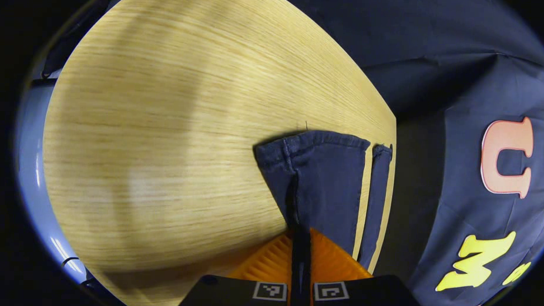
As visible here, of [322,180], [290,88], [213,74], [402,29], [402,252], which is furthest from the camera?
[402,252]

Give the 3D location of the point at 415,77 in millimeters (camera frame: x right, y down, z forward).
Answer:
(495, -319, 472)

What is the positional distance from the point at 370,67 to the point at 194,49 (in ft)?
2.213

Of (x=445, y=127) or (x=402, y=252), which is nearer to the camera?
(x=445, y=127)

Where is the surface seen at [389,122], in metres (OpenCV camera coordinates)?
(0.311, -0.097, 0.427)

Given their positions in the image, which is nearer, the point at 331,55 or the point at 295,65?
the point at 295,65

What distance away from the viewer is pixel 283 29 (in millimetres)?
117

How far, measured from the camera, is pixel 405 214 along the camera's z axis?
19.54 inches

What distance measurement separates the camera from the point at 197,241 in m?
0.083

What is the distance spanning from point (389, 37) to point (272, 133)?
0.611 metres

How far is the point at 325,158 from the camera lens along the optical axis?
16.0 centimetres

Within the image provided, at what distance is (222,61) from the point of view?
0.293 ft

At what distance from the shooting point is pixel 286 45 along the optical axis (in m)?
0.122

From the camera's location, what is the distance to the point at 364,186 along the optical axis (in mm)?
261

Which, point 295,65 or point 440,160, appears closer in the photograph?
point 295,65

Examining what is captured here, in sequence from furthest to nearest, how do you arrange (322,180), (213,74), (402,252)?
(402,252)
(322,180)
(213,74)

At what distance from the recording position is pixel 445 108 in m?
0.393

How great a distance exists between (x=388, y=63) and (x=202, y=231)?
719 millimetres

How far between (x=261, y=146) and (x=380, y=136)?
0.332m

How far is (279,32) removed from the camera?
11.5cm

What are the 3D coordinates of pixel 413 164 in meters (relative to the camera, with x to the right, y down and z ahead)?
(0.463, 0.041, 0.491)

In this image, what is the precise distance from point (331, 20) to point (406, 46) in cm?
26.5

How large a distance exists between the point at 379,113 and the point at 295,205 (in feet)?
1.046
